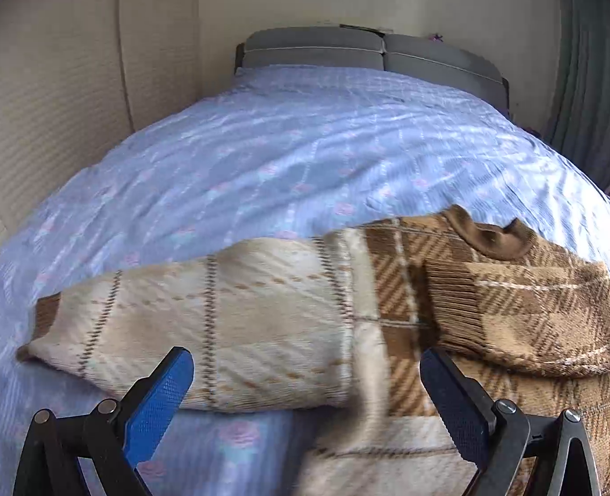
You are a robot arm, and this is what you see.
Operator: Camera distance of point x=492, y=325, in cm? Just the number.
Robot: 17.7
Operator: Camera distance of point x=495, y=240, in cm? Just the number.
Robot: 24.4
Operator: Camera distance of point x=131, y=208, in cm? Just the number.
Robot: 31.1
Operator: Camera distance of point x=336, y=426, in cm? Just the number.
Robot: 13.1
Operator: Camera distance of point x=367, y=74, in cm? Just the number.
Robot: 122.6
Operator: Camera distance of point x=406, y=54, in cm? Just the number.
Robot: 136.5
